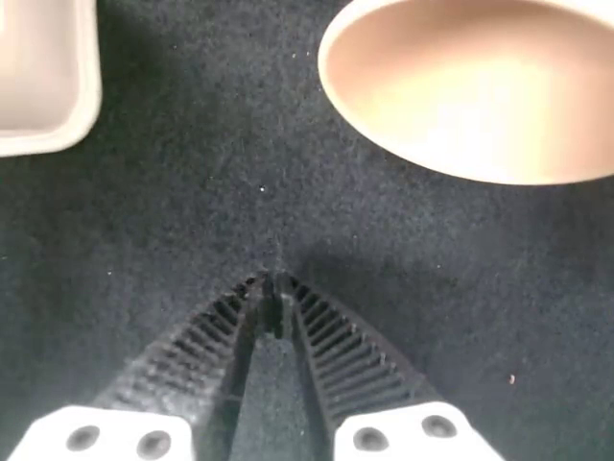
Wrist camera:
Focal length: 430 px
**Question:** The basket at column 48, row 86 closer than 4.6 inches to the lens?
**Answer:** no

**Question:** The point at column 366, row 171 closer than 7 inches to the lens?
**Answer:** yes

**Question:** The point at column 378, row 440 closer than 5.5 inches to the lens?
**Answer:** yes

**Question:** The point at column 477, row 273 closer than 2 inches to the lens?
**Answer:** no

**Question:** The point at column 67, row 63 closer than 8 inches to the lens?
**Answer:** yes

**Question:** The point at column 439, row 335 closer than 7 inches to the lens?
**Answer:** yes

